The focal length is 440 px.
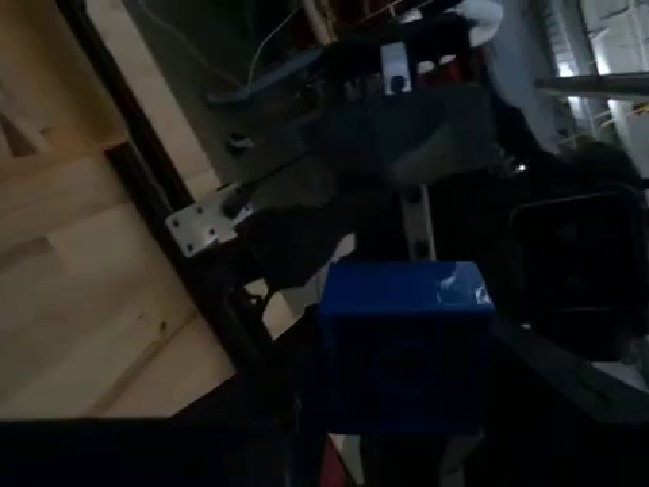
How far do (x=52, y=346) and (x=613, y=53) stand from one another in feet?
16.244

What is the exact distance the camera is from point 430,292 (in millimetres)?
86

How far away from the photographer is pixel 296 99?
343.6 centimetres

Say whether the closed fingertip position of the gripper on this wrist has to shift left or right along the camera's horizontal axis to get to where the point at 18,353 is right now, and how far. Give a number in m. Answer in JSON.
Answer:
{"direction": "left", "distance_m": 0.238}

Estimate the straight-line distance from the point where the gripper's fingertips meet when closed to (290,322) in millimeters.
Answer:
586

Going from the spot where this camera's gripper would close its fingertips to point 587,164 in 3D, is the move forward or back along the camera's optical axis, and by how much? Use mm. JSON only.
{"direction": "forward", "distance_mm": 94}

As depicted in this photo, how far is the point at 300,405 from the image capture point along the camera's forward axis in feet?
0.219

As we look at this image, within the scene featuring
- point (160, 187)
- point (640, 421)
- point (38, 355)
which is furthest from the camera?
point (160, 187)

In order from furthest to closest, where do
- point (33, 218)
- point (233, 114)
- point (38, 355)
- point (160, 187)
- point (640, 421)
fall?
point (233, 114) > point (160, 187) > point (33, 218) > point (38, 355) > point (640, 421)

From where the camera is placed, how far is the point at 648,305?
0.150 metres

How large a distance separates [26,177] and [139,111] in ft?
0.580

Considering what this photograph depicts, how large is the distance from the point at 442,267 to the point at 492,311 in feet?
0.057

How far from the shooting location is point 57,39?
0.417 meters

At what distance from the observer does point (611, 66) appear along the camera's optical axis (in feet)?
12.772

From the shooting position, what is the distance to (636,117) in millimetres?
4006

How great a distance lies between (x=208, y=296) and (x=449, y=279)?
1.500ft

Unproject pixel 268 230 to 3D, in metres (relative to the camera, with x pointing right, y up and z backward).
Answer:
(-0.062, 0.014, -0.498)

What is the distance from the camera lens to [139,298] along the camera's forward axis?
446mm

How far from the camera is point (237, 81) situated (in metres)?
2.896

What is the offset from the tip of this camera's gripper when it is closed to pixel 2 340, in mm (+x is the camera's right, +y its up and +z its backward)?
(-245, -48, -215)

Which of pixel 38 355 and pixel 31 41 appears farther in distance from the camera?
pixel 31 41

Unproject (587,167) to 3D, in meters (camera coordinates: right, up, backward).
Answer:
(0.126, 0.037, -0.199)

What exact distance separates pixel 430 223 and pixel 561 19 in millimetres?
5172

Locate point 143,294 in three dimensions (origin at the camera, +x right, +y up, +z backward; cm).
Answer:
(-18.0, -5.1, -45.4)

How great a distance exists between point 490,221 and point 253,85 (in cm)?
298.3

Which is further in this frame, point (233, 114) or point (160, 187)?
point (233, 114)
